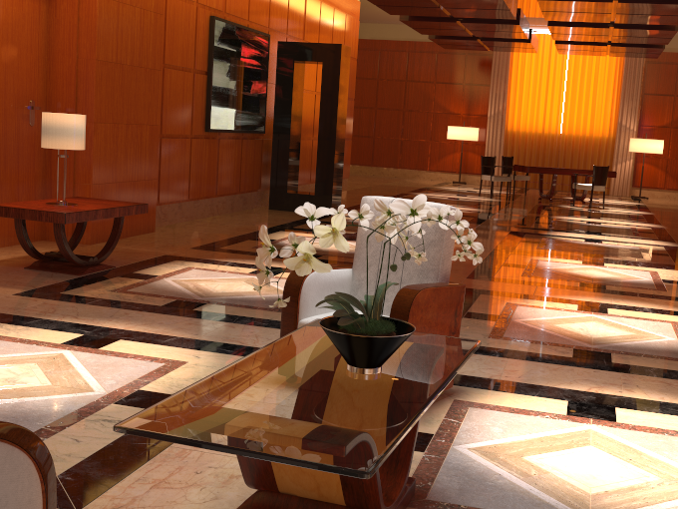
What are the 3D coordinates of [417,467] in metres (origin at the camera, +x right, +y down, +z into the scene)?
(0.31, 0.85, 3.52)

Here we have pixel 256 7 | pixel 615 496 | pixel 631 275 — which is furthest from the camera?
pixel 256 7

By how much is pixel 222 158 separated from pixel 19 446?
1014 cm

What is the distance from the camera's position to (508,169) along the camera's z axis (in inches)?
803

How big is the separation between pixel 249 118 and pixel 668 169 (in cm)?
1394

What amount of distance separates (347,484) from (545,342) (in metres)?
3.31

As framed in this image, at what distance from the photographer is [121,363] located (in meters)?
4.72

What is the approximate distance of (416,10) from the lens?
47.2 feet

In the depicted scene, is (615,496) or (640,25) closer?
(615,496)

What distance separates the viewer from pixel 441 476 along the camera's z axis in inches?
136

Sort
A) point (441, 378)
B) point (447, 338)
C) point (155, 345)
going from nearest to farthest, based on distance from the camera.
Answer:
1. point (441, 378)
2. point (447, 338)
3. point (155, 345)

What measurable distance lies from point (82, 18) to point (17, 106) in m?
1.05

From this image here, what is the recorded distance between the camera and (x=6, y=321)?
216 inches

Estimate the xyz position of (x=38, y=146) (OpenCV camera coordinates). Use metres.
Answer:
(-2.91, -1.05, 8.63)

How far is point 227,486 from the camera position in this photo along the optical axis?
10.6ft

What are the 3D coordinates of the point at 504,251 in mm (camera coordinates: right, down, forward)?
(1934, -41, 10297)

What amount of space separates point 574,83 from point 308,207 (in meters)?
21.1

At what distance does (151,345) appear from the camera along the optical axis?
5.12m

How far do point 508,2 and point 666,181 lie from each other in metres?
11.2

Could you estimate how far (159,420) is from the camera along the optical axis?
245 centimetres

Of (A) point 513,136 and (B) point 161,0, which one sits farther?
(A) point 513,136

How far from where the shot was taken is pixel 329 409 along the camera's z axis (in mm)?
2622

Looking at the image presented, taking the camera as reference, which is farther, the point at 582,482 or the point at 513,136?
the point at 513,136
